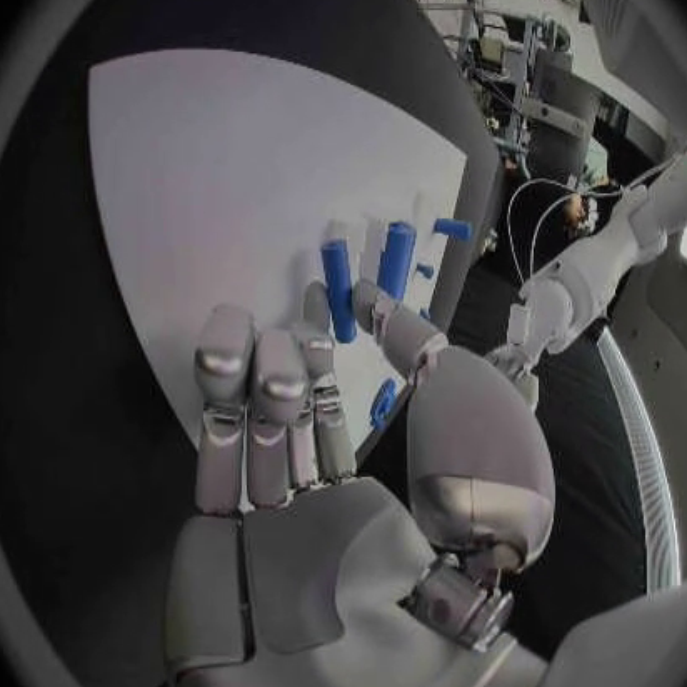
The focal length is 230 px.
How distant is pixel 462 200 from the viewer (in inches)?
12.77

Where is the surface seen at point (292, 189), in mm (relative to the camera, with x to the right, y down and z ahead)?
(-26, -62, 102)

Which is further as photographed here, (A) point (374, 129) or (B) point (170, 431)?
(A) point (374, 129)

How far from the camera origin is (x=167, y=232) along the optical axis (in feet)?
0.219

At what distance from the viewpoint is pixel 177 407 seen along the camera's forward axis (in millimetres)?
93

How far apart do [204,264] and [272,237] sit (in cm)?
3.6

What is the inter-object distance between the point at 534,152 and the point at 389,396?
1.243 meters

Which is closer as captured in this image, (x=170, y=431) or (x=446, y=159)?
(x=170, y=431)

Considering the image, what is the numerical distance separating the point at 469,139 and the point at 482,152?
125 mm

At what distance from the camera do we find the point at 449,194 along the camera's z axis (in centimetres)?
26.0

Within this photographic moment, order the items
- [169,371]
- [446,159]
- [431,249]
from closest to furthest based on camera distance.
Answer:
[169,371], [446,159], [431,249]

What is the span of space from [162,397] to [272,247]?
82mm

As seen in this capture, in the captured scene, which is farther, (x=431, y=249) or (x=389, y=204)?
(x=431, y=249)

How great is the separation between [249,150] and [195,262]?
0.044 meters

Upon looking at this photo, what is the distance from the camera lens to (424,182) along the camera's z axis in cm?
19.6

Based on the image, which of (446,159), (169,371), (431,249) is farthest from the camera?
(431,249)

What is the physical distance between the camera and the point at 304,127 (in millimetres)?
91

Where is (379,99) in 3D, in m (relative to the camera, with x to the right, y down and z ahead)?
(0.021, -0.131, 0.115)

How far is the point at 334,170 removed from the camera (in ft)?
0.382

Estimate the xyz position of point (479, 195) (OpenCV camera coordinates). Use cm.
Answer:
(30.4, -27.3, 41.0)

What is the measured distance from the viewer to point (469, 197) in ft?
1.155

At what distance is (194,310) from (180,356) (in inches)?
0.72

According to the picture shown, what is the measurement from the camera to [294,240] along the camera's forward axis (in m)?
0.117
